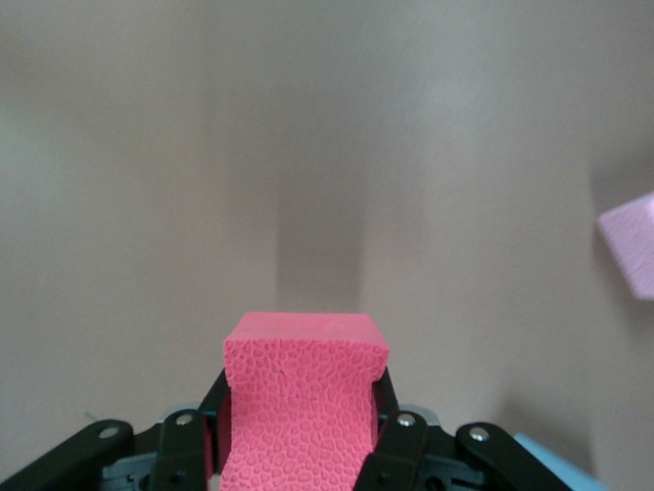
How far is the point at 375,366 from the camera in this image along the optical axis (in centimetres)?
14.0

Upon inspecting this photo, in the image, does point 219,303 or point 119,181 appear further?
point 119,181

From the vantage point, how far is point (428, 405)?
0.930 ft

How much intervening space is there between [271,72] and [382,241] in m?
0.165

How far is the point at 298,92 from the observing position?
0.315m

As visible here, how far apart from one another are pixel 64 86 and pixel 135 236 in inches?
6.13

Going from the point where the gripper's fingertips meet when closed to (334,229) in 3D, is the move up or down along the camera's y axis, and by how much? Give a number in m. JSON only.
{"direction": "up", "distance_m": 0.078}

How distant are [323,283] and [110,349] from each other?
189mm

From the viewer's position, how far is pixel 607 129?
0.276 m

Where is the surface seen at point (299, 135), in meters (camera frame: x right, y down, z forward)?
(-0.024, -0.090, 0.313)

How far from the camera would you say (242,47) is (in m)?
0.326

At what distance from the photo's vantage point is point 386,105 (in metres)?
0.303

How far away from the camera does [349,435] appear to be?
13.9cm

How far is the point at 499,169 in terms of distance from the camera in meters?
0.286

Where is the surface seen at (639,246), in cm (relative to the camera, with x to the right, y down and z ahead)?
(19.0, -0.2, 24.1)

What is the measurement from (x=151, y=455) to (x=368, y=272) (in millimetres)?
209

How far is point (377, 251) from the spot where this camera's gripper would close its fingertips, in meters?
0.153

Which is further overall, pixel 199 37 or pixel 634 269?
pixel 199 37

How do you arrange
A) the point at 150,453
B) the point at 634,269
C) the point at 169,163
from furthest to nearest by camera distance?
the point at 169,163 > the point at 634,269 > the point at 150,453

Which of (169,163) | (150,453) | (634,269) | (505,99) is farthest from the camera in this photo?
(169,163)

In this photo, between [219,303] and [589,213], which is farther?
[219,303]

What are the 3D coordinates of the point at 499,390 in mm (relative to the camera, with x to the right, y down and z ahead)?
(119, 98, 276)

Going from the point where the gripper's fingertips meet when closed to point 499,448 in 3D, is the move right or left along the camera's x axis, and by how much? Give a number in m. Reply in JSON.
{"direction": "right", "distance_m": 0.054}

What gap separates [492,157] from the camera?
287 millimetres

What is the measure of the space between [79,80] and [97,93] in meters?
0.023

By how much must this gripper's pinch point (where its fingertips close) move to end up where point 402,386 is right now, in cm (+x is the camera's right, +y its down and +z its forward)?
(6.3, 3.7, 12.3)

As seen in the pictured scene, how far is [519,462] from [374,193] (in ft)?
0.740
